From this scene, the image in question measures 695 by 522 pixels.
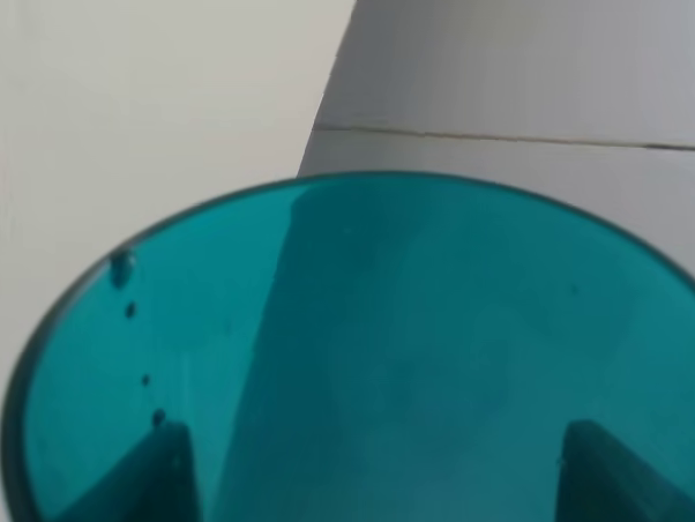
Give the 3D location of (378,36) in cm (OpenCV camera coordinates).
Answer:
(2.4, -17.6, 55.3)

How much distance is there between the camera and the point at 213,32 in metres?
0.316

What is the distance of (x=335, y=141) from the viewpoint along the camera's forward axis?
54.4 cm

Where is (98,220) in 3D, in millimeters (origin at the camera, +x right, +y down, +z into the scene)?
(-96, -16, 273)

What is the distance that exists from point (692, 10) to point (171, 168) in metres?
0.385

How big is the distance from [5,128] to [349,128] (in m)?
0.341

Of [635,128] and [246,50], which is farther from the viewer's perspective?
[635,128]

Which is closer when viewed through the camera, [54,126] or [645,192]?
[54,126]

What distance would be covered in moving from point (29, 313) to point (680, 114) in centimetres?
41.4

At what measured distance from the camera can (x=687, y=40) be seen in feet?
1.579

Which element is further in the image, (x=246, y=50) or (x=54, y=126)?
(x=246, y=50)

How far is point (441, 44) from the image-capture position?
0.538 metres

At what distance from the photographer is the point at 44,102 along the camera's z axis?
238 millimetres

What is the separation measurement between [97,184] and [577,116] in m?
0.344

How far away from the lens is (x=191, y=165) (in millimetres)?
321

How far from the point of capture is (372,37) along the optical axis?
0.554m

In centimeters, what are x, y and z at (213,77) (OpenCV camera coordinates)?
(-6.1, -8.4, 32.4)

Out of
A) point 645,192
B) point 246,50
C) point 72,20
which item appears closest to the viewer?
point 72,20

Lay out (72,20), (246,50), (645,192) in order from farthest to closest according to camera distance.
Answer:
(645,192) > (246,50) > (72,20)

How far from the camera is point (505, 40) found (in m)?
0.524

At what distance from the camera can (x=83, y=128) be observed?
257mm

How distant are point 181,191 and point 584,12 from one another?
346 mm

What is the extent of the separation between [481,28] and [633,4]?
0.106 meters
